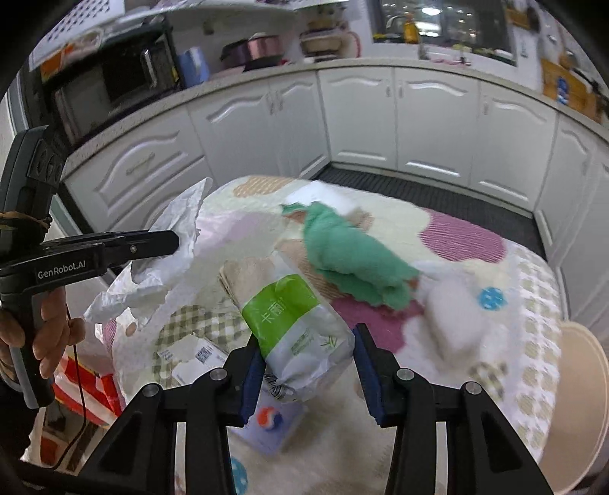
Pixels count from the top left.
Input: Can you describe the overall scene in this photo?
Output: A black gripper holds a green-and-white plastic package above a table or surface covered with a patterned cloth, where a rolled green cloth and other items lie. Another black device labelled GenROBOT is held by a hand on the left. Behind is a kitchen with white cabinets, a long countertop and a microwave-like appliance.
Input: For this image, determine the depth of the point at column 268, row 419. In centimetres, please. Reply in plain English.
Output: From where the picture was taken, the point at column 268, row 419 is about 13.3 cm away.
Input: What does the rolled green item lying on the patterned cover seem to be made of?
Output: Soft fabric
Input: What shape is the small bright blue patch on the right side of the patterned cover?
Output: The blue patch is round.
